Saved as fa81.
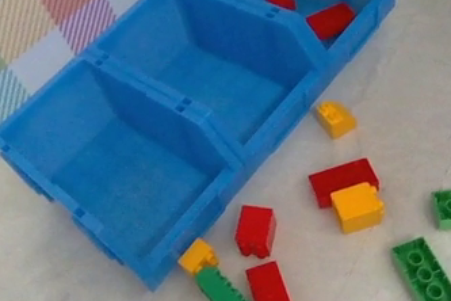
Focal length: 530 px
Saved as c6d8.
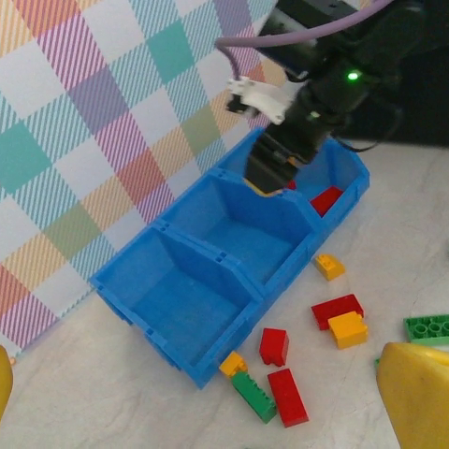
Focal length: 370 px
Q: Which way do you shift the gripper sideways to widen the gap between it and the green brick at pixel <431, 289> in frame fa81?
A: left
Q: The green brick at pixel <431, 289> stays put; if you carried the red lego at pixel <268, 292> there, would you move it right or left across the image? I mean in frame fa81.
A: right
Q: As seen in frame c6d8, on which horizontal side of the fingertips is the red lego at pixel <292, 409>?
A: right
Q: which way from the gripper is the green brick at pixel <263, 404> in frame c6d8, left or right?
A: right
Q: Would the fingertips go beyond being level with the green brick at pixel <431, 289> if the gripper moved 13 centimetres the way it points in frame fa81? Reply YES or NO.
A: NO
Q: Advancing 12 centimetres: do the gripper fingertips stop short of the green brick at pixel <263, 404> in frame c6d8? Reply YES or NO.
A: YES
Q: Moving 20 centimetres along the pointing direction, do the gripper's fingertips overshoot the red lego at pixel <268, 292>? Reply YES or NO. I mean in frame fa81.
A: NO
